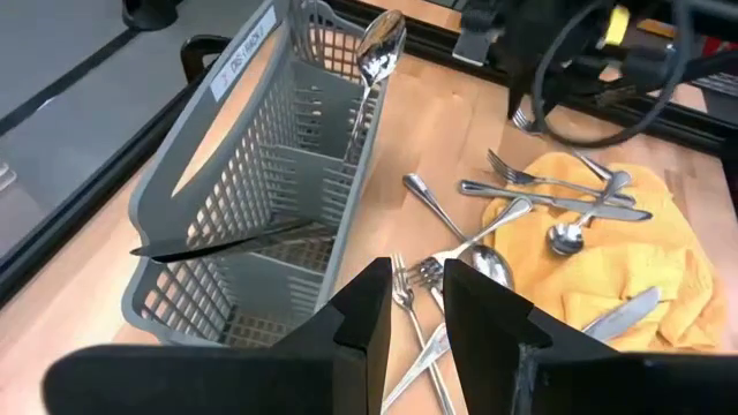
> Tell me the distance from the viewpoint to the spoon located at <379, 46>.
12.6 in.
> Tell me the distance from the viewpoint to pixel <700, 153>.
21.7 in.
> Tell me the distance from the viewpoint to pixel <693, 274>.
14.7 in.
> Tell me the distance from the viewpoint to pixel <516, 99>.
15.0 in.
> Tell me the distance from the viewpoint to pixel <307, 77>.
13.9 in.
